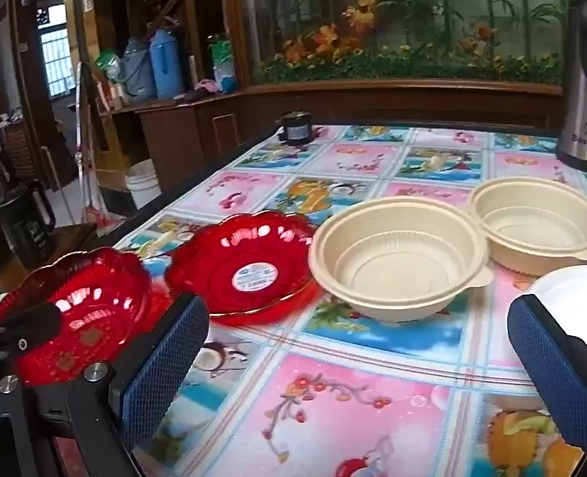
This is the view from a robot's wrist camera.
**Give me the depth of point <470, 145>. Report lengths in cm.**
53.5

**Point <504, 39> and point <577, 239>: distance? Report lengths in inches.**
45.1

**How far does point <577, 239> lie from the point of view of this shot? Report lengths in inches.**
10.8

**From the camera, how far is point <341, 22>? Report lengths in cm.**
123.7

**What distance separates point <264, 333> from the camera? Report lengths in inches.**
11.4

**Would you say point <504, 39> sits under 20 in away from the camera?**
Nope.

